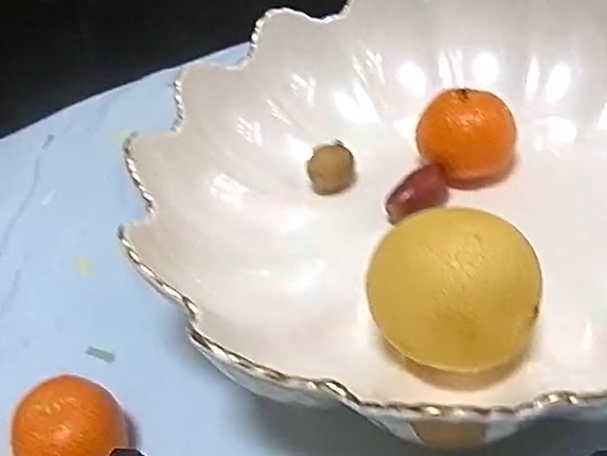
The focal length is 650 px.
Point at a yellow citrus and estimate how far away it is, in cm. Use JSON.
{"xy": [452, 292], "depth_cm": 19.7}
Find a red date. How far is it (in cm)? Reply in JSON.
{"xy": [415, 191], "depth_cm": 28.1}
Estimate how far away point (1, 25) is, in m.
0.540
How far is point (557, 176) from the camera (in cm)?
29.9
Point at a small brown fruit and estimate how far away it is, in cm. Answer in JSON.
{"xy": [329, 165], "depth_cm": 29.9}
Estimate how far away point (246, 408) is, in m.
0.241
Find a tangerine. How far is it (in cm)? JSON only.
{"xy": [464, 134], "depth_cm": 28.3}
